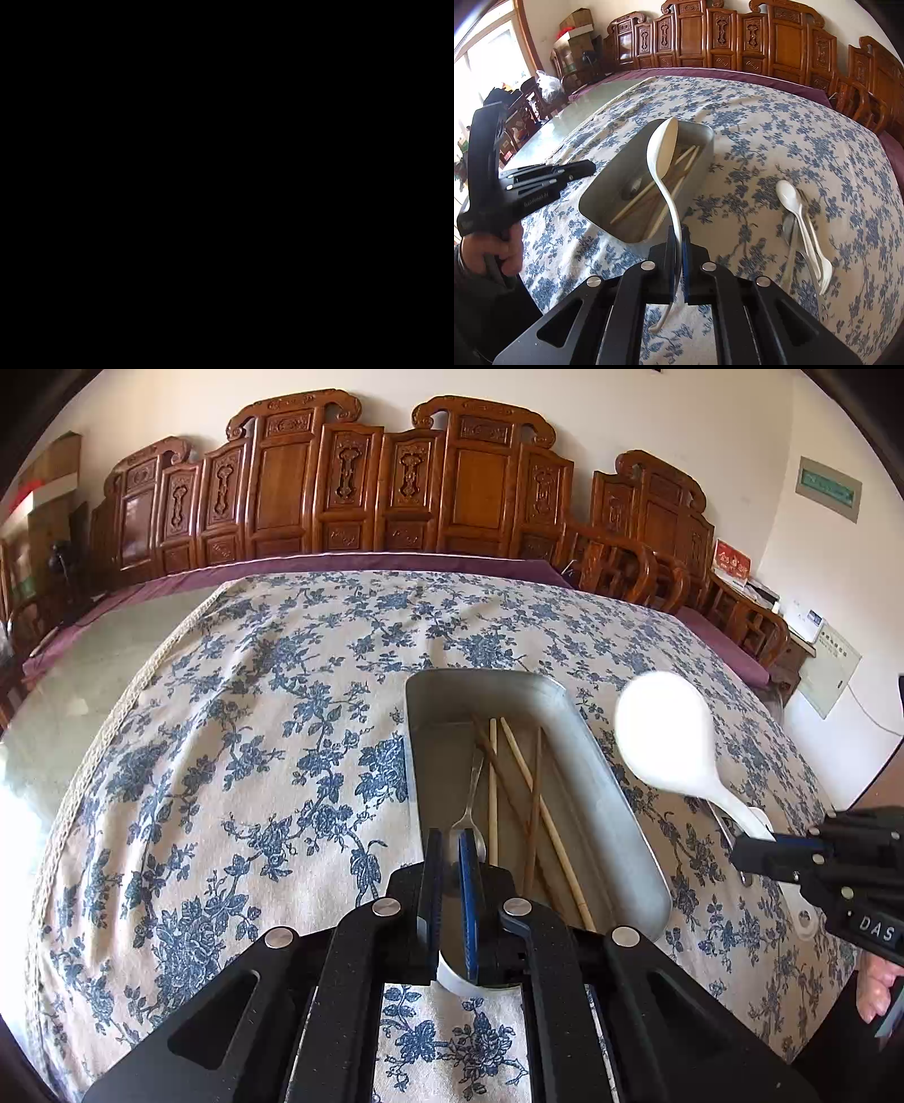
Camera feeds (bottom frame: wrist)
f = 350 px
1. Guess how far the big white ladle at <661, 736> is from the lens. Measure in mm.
approximately 134 millimetres
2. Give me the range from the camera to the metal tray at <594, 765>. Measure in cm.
approximately 21 centimetres
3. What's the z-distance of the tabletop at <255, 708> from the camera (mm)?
approximately 276 millimetres
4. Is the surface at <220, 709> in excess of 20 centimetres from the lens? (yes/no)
yes
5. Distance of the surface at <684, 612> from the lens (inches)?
approximately 43 inches
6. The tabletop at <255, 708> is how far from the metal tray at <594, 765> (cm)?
approximately 28 centimetres
